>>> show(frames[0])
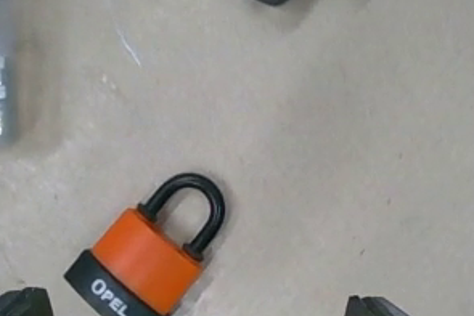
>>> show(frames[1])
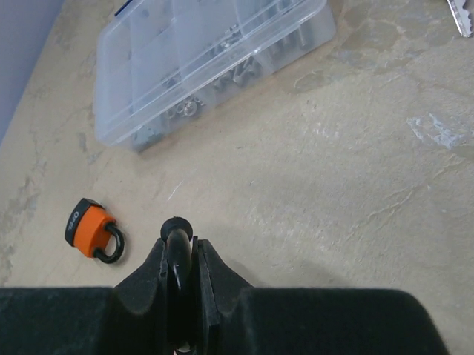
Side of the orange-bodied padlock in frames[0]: left.
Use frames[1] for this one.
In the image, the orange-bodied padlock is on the left.
